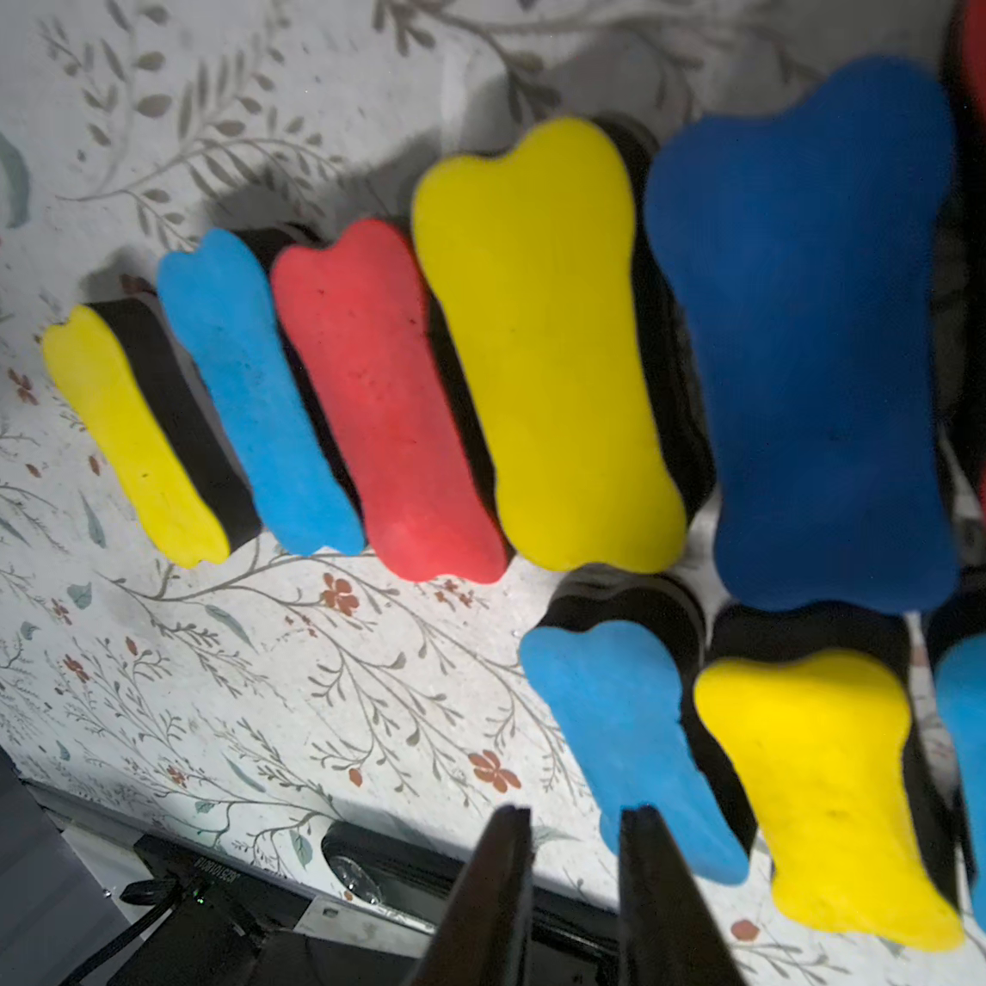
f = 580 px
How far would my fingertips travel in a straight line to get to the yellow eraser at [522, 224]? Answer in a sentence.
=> That's about 91 mm.
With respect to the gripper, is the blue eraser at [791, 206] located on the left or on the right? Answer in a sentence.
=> Pretty sure it's right.
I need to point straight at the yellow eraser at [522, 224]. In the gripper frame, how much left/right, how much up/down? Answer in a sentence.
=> It's 9 mm left and 84 mm up.
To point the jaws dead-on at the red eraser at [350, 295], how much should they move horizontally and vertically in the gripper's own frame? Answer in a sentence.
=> Move 43 mm left and 72 mm up.
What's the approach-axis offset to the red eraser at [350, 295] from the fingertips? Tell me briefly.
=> Around 50 mm forward.
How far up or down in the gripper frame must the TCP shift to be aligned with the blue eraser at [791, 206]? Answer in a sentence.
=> Move 87 mm up.
